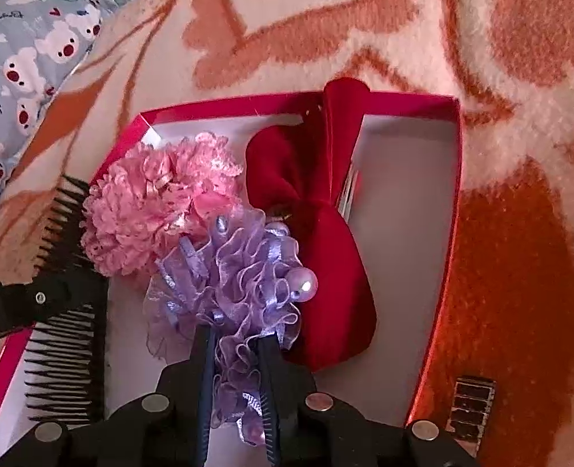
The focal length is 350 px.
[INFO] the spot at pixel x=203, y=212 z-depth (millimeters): 154
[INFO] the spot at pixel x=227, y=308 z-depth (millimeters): 107
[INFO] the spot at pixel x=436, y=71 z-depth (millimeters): 192
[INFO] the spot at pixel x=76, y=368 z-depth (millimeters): 153
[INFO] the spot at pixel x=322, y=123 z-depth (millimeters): 149
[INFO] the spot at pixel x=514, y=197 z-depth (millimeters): 143
